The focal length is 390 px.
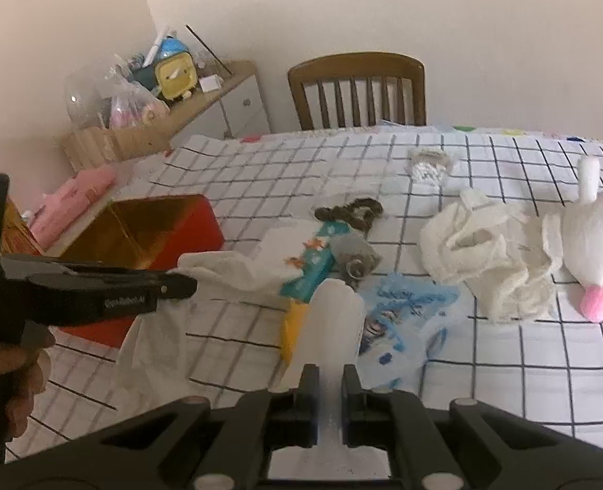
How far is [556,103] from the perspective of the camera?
1030 mm

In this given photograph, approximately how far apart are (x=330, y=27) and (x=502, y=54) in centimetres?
55.2

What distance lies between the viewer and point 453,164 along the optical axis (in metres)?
0.469

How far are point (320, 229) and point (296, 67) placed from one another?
934mm

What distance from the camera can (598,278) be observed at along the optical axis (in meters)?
0.242

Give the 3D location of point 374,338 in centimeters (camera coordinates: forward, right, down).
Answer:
(28.4, 5.5, 7.1)

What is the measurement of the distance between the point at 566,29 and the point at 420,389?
124.8 cm

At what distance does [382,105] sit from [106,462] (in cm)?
121.8

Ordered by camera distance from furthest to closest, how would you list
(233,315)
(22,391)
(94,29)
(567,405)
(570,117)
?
(570,117), (94,29), (233,315), (567,405), (22,391)

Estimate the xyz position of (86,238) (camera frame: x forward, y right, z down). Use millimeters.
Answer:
(456, -284, -15)

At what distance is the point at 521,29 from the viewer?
927 mm

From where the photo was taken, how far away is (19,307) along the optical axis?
0.509ft

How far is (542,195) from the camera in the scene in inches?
15.59

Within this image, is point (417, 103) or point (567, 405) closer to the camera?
point (567, 405)

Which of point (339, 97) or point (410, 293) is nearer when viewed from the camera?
point (410, 293)

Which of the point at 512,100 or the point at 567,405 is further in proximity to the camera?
the point at 512,100

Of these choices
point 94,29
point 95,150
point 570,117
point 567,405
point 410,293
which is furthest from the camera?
point 570,117

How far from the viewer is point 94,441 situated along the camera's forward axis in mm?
62

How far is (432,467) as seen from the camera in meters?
0.056

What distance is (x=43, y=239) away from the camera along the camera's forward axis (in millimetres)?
595

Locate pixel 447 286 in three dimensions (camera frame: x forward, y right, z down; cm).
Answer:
(27.2, 10.8, 2.9)

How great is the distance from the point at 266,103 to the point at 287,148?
79.1cm

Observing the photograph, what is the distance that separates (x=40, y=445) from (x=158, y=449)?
1.137ft
